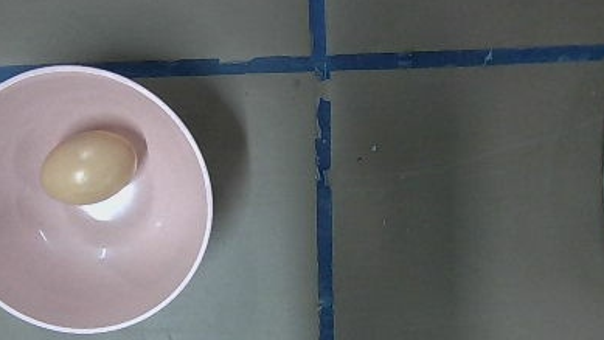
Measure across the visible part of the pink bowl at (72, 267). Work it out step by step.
Real size ≈ 14.8 cm
Opposite edges: (4, 308), (147, 92)
Size in the image = √((147 − 4)² + (308 − 92)²) = 259 px
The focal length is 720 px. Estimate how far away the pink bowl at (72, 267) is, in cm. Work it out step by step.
Depth = focal length × real size / size in the image = 720 × 14.8 / 259 = 41.1 cm
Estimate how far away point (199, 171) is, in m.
0.41
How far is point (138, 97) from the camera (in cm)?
40.2
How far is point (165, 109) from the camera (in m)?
0.38
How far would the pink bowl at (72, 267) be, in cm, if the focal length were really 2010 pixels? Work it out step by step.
Depth = focal length × real size / size in the image = 2010 × 14.8 / 259 = 114.9 cm
